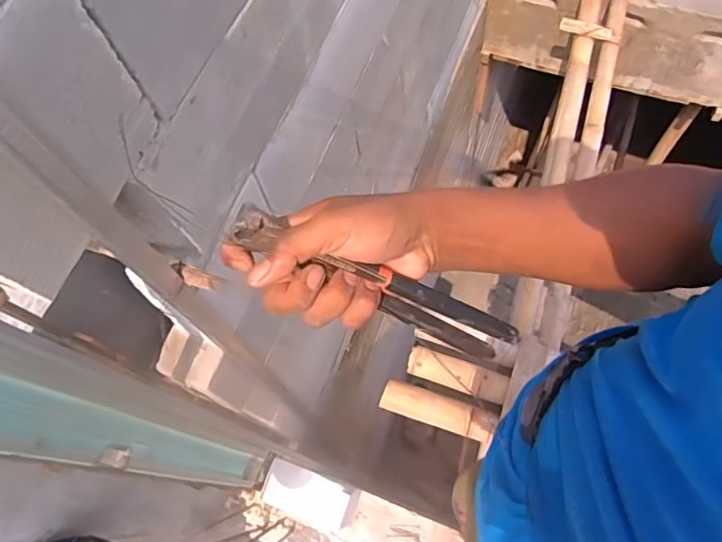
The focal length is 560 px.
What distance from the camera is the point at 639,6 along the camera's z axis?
2.062 m

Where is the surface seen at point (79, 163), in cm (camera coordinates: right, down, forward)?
(-24.1, -9.4, 49.3)

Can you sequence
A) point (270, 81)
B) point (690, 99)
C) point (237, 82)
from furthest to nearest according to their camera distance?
point (690, 99) > point (270, 81) > point (237, 82)

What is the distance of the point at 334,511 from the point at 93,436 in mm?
1022

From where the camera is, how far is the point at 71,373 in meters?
0.446

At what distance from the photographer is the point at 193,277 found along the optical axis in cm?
70.6

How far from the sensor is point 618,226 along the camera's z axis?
0.418 metres

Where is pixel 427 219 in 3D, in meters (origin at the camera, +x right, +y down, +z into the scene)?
(0.048, -0.037, 0.401)

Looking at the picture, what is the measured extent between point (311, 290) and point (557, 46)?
2514 millimetres

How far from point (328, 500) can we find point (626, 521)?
1.230 meters

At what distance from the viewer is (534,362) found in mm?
1473

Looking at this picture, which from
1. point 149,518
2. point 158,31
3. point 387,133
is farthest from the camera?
point 387,133

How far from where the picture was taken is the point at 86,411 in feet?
1.560

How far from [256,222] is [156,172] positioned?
283 millimetres

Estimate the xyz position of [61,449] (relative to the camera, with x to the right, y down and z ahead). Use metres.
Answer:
(-0.234, 0.139, 0.462)

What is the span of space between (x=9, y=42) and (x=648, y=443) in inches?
19.65

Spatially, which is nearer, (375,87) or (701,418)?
(701,418)

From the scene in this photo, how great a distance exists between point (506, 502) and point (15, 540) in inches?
26.21

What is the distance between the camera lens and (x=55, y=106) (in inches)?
18.17

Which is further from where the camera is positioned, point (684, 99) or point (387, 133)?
point (684, 99)

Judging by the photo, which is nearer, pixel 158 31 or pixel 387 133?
pixel 158 31

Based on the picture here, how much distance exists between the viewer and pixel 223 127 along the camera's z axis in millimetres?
709

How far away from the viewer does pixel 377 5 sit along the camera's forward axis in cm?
111.9
